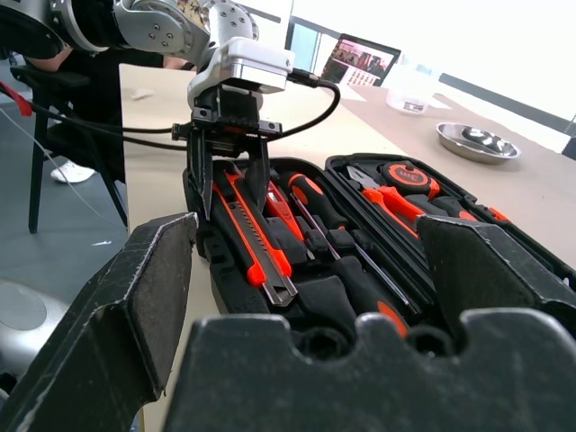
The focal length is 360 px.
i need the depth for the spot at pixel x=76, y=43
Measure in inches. Around 12.6 in
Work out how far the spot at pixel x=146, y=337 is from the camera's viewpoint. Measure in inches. Around 2.5 in
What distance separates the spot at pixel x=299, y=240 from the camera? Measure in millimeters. Around 274 mm
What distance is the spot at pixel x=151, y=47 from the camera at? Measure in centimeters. Around 32.1 cm
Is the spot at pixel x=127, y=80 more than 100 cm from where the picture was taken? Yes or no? No
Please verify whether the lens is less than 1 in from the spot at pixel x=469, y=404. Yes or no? No
